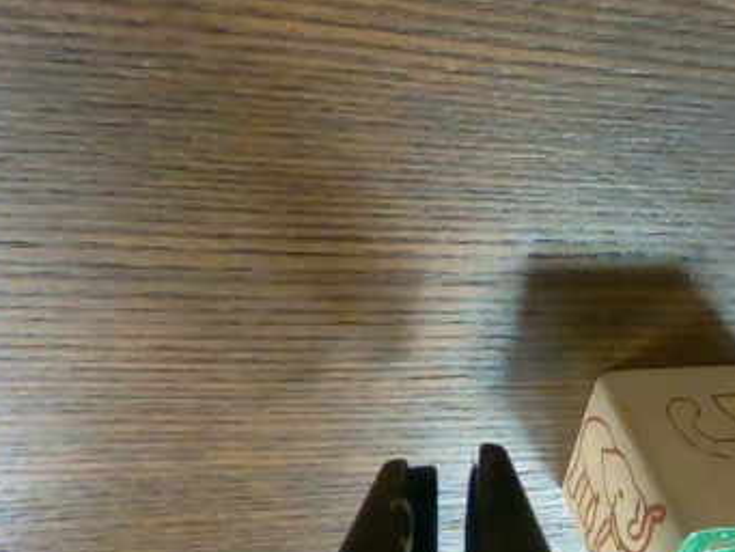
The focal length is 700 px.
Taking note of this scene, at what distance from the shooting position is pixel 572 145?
9.0cm

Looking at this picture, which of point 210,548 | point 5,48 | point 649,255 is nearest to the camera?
point 5,48

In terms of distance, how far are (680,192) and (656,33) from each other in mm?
24

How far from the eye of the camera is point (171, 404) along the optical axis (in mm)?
107

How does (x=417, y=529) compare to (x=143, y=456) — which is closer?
(x=417, y=529)

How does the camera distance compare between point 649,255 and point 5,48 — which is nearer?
point 5,48

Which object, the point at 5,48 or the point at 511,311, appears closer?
the point at 5,48

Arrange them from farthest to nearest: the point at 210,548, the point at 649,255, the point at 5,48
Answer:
the point at 210,548 → the point at 649,255 → the point at 5,48

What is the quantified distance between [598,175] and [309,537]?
0.265 ft

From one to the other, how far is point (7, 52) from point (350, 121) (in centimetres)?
3.8

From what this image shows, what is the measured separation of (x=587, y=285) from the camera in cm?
10.3

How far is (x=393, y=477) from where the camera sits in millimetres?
87

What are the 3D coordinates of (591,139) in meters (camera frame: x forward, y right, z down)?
(0.090, 0.030, -0.018)

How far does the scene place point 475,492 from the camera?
0.09 m

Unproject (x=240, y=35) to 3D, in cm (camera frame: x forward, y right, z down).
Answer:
(7.9, -1.4, -2.7)

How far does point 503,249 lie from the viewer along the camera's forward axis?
0.10 m

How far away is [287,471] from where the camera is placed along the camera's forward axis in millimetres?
117

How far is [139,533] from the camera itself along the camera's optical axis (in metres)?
0.12

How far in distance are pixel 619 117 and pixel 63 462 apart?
0.10m

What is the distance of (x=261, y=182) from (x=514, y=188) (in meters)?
0.03

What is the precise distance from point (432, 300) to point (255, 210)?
28 millimetres

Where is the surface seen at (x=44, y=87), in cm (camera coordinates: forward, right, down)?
(8.1, -3.6, -2.1)

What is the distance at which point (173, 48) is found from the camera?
0.261ft
